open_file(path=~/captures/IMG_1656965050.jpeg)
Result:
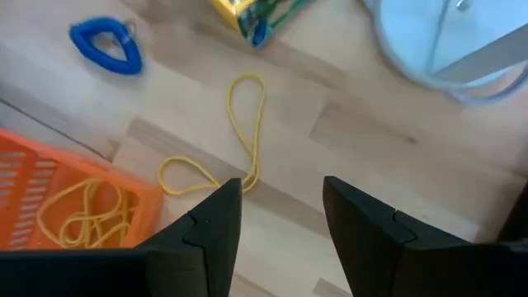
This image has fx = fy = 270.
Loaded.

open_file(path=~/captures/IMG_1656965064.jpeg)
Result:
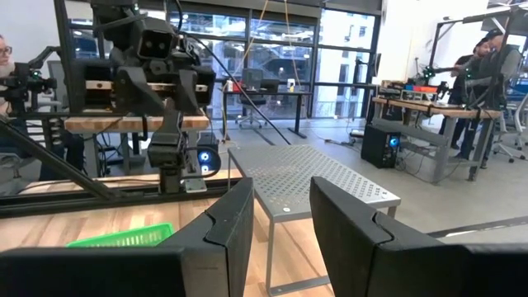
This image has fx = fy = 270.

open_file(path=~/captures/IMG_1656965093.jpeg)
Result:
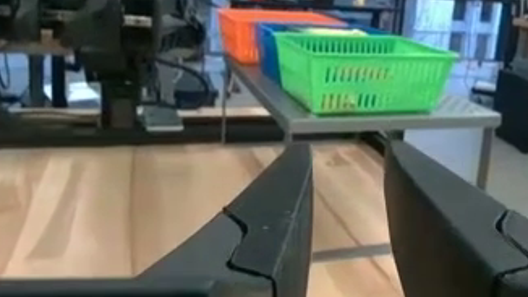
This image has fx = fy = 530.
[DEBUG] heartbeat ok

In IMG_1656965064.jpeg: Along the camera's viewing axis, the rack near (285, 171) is 20.1 in out.
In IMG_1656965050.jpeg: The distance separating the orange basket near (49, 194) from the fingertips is 8.2 in.
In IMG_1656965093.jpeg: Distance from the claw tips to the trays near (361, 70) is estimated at 14.0 in.
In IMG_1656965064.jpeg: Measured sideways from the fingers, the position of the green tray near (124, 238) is 9.3 in to the left.
